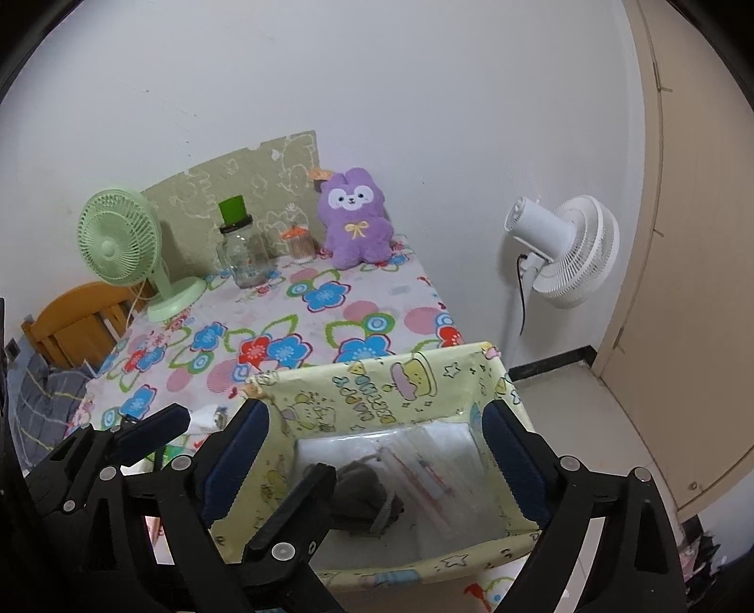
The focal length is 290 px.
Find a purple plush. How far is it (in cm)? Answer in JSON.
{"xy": [352, 211], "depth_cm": 53.2}
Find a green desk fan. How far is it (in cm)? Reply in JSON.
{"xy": [135, 237], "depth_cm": 38.5}
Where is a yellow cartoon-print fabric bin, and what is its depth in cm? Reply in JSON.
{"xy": [451, 384], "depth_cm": 22.5}
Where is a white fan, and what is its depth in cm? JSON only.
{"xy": [574, 241], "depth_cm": 51.3}
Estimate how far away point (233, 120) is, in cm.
46.9
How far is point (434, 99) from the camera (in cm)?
49.8
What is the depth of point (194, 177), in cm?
52.5
